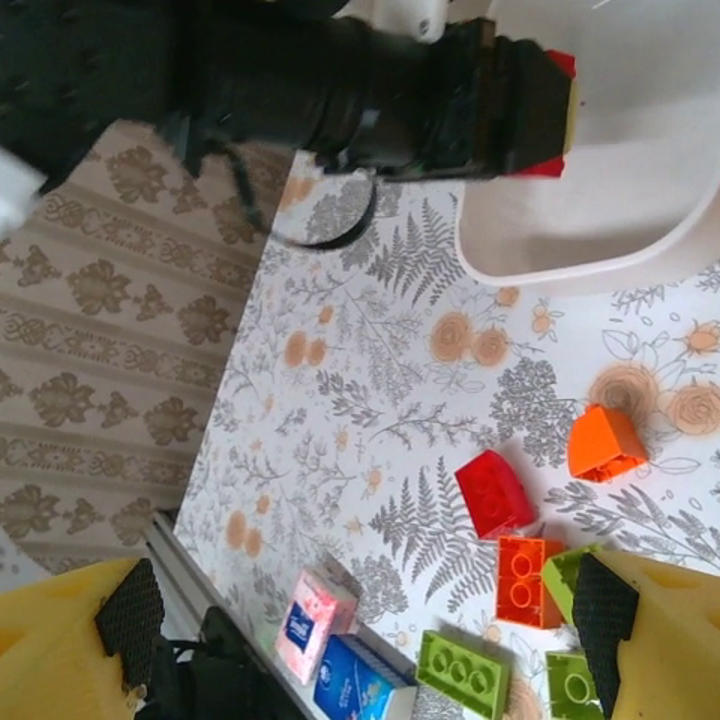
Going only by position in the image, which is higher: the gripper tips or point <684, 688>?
the gripper tips
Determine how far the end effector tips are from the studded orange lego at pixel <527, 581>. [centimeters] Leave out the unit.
27.4
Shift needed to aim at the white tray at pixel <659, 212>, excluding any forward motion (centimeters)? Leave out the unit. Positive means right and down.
17.7, -0.5
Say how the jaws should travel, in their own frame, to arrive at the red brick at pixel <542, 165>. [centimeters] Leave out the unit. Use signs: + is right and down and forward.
9.1, -3.6, 23.6
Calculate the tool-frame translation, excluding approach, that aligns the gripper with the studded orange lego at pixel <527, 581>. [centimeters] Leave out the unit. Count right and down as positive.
9.5, 18.4
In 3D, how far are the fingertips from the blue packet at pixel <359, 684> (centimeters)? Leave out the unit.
36.0
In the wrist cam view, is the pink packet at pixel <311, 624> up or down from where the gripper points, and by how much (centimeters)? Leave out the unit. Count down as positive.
30.6
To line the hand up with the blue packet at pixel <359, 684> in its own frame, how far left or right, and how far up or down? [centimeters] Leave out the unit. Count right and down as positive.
-0.1, 30.0
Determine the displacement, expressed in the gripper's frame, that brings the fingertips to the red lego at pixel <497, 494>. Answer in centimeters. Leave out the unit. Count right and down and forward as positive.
8.4, 15.6, 22.2
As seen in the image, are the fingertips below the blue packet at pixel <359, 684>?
no
